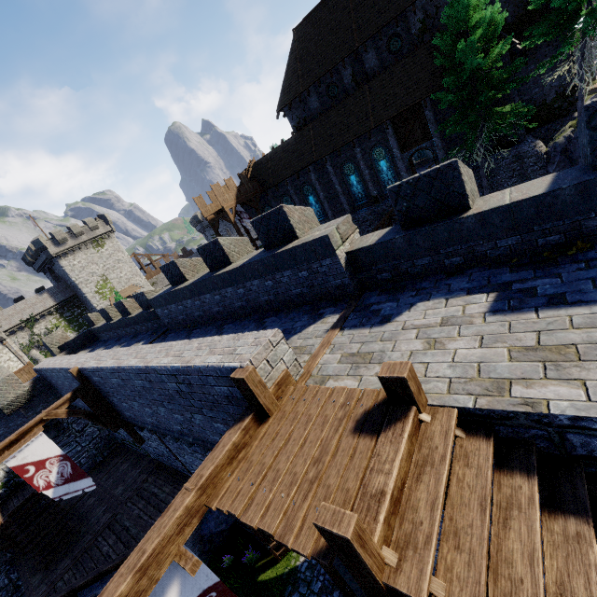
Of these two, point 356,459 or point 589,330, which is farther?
point 589,330

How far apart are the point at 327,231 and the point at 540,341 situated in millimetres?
4519

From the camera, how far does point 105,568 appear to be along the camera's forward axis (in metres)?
11.4

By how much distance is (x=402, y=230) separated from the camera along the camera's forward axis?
6488mm

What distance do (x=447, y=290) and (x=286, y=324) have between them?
392cm

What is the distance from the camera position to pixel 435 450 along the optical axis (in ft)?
10.2

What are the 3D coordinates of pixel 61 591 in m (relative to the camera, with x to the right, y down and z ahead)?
(-9.13, 11.29, 11.48)

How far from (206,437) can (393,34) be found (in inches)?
1190

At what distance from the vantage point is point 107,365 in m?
8.82

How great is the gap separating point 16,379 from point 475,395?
2139cm

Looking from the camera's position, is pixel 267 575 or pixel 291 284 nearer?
pixel 291 284

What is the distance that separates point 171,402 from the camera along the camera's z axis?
24.0ft

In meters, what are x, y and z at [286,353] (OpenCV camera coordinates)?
(-0.20, 0.95, 5.22)

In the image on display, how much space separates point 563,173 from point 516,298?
2477 mm

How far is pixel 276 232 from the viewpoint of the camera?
8305 mm

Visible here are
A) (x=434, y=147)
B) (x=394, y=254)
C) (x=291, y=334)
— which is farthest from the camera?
(x=434, y=147)

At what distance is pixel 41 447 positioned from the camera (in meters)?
9.70

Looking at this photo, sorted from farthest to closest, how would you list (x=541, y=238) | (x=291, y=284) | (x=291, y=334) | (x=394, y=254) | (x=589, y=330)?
(x=291, y=284), (x=291, y=334), (x=394, y=254), (x=541, y=238), (x=589, y=330)

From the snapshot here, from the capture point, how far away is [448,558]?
246cm

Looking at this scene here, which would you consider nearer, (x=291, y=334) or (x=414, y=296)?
(x=414, y=296)

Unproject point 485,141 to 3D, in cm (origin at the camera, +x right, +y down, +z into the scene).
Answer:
(1266, -1064, 2020)

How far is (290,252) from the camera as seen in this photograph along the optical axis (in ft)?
24.9

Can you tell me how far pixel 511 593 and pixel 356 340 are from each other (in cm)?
363
